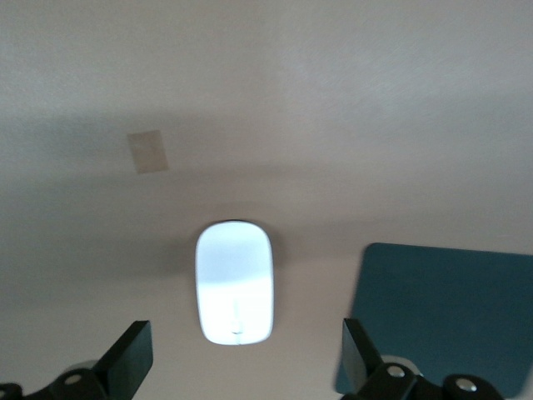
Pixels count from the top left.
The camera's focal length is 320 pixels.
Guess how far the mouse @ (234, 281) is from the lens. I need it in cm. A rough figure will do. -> 26 cm
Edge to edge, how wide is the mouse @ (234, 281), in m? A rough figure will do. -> 0.06 m
